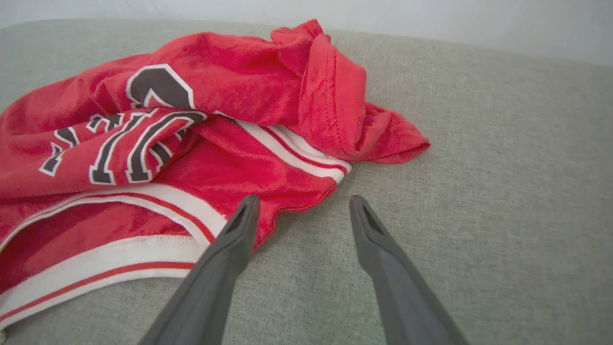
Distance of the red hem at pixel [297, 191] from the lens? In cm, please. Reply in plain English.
From the lens, the red hem at pixel [297, 191] is about 13.1 centimetres away.
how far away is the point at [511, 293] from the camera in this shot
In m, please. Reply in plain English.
The depth of the point at [511, 293] is 0.114 metres.
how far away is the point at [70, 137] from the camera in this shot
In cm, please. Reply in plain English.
The distance from the camera to the point at [70, 137] is 15.4 centimetres.
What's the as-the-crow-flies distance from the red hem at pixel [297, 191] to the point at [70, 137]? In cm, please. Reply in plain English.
Going straight from the red hem at pixel [297, 191] to the point at [70, 137] covers 15.9 centimetres.
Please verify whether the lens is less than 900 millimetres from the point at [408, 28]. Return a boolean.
true
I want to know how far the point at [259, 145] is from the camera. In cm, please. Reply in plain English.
From the viewpoint of this photo, the point at [259, 145] is 14.5 centimetres away.
